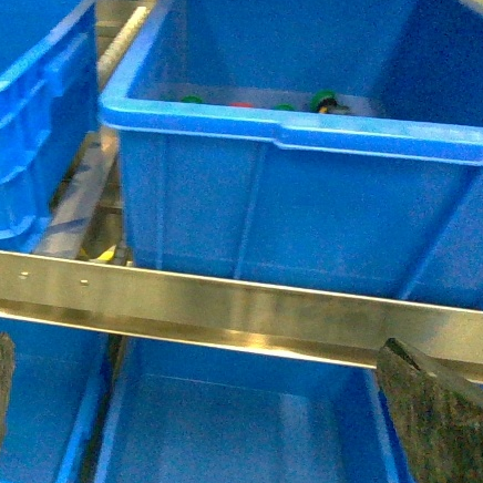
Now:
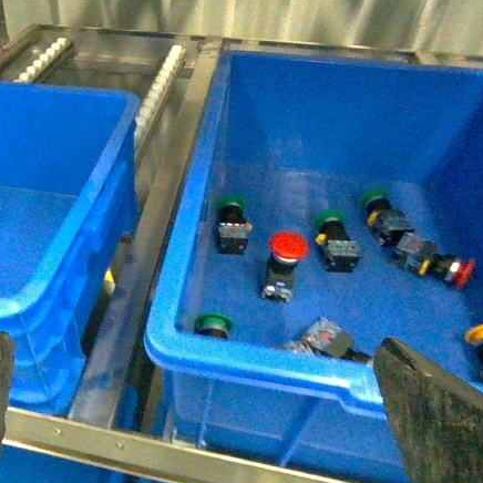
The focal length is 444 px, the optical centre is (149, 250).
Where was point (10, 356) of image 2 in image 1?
on the gripper
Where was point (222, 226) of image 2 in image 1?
hidden
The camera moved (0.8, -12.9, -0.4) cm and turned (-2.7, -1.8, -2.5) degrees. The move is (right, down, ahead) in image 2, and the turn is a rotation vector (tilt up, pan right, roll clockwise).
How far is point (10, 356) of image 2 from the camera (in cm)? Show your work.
Same point in image 1: it moves with the camera, so can't triangulate
Depth by eye ~ 9.9 cm
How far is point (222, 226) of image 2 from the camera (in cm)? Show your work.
Same point in image 1: hidden, so can't triangulate
Depth by eye ~ 54.7 cm
